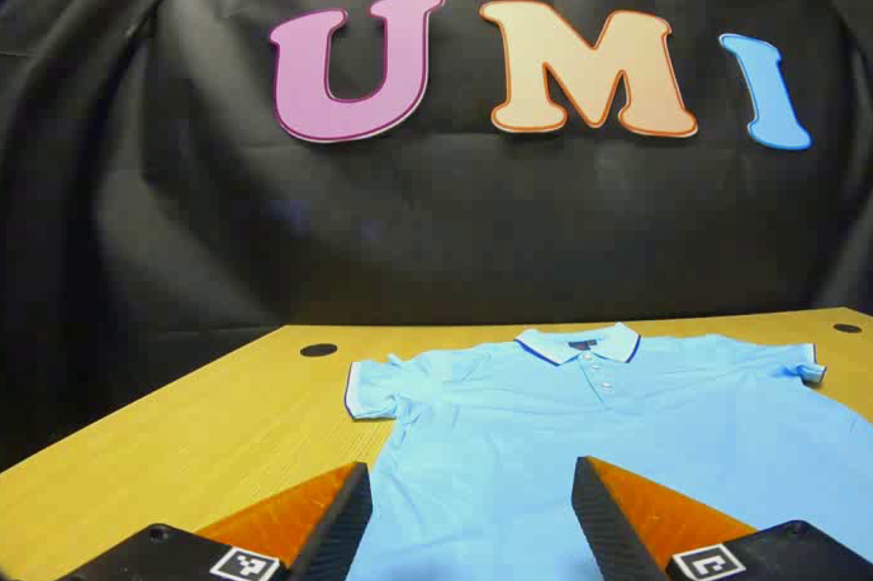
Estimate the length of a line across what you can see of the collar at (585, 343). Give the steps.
Physical span: about 15.1 cm
Opposite edges: (521, 345), (639, 342)
Apparent span = sqrt((639 - 521)^2 + (345 - 342)^2) = 118 px
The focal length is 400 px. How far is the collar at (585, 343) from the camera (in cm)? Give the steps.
Distance = focal length * physical span / apparent span = 400 * 15.1 / 118 = 51.2 cm
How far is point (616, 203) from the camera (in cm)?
57.1
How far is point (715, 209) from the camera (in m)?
0.56
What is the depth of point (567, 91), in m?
0.53
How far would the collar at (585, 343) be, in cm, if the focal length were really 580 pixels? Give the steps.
Distance = focal length * physical span / apparent span = 580 * 15.1 / 118 = 74.2 cm
